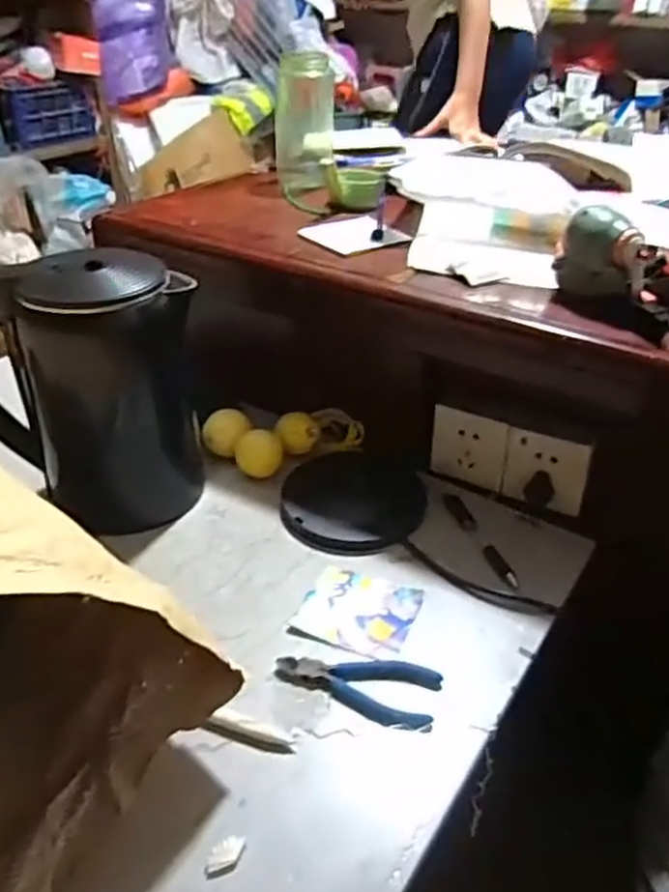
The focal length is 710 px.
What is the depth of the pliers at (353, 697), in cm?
53.9
